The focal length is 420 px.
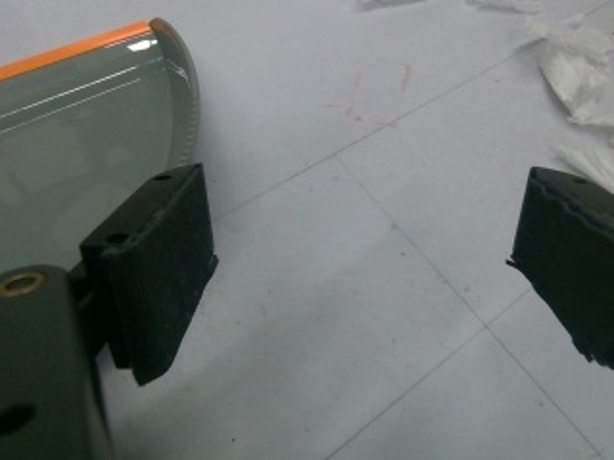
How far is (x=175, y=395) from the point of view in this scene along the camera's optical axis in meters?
0.135

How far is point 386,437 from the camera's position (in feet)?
0.418

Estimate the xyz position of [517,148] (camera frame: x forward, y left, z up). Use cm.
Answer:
(18.1, -9.5, 3.7)

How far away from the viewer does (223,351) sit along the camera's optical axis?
0.464 feet

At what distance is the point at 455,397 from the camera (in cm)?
13.2

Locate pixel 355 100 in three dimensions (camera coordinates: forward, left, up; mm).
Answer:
(196, -24, 61)

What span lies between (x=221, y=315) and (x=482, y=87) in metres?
0.162

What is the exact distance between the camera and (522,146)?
7.14 inches

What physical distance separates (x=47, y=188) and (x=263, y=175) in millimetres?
85

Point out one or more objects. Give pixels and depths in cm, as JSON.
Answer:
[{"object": "dustpan", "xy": [37, 156], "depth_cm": 18.0}]

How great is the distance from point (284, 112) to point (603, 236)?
148 millimetres

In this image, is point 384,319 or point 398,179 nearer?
point 384,319

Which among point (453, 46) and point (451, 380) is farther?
point (453, 46)

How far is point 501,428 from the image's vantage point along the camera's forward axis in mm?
127

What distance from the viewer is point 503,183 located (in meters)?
0.172

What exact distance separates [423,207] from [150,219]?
116 millimetres

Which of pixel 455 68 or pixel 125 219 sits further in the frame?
pixel 455 68

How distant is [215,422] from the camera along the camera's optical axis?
5.15 inches
